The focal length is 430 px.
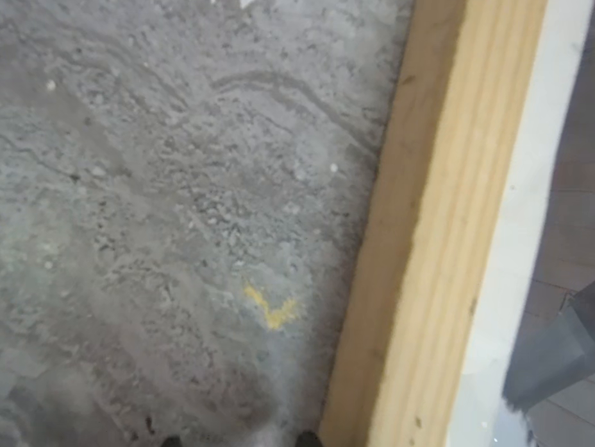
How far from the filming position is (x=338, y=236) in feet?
0.36

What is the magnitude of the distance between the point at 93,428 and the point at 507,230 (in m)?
0.11

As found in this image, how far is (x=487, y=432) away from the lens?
0.12 meters

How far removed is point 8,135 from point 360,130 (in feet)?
0.26

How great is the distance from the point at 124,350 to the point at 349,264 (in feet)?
0.19

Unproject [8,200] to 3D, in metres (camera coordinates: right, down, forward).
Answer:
(-0.060, -0.004, 0.081)

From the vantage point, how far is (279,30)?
100 mm

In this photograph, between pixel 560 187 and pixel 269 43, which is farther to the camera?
pixel 560 187

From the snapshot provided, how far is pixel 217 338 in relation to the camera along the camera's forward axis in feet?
0.33

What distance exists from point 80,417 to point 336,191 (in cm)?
7.6

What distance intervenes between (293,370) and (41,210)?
6.8 centimetres

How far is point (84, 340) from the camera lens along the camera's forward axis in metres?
0.09

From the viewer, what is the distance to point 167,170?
0.09 meters

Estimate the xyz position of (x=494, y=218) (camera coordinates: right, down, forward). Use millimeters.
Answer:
(41, -1, 99)

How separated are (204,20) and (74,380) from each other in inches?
3.12

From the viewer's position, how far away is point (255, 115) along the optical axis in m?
0.10

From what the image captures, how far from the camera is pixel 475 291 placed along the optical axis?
0.10 m

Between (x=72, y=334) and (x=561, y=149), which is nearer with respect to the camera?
(x=72, y=334)

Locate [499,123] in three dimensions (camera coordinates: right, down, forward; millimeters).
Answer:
(42, -20, 99)

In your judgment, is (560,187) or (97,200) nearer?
(97,200)

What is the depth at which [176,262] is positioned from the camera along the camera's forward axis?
9.5 centimetres
